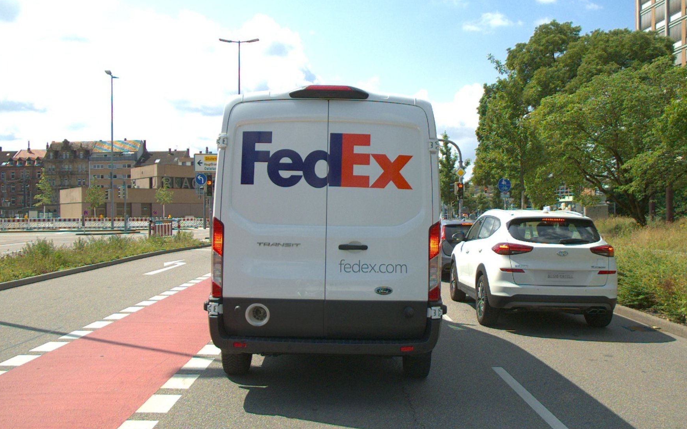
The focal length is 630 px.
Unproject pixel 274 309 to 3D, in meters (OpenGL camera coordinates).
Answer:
(-0.55, -0.73, -5.10)

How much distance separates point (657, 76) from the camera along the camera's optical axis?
31.3 meters

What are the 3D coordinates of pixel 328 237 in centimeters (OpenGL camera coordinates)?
(-12, -17, -503)

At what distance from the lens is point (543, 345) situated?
7.68 meters

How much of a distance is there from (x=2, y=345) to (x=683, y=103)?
17.7 m

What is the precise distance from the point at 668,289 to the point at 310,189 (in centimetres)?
679

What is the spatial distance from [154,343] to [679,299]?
7337 millimetres

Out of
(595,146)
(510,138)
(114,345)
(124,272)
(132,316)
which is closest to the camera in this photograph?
(114,345)

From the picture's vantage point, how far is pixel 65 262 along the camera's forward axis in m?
16.4

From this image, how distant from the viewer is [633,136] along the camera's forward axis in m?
29.9

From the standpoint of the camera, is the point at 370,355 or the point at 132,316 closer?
the point at 370,355

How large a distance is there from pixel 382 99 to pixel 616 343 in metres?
4.75

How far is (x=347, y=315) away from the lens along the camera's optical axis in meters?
5.08

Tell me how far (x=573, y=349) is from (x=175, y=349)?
15.3 feet

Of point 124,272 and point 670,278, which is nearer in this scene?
point 670,278

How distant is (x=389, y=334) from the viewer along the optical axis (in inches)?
201

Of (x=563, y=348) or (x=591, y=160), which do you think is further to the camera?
(x=591, y=160)

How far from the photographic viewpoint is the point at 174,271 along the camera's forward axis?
1650 cm

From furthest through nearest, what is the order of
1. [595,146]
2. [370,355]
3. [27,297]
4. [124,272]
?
[595,146], [124,272], [27,297], [370,355]

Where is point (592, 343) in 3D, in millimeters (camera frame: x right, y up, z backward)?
(3124, -1544, -7916)

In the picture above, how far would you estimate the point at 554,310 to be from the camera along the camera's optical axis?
8.72 m

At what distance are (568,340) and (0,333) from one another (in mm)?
7213

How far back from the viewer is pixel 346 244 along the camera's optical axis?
5165 millimetres
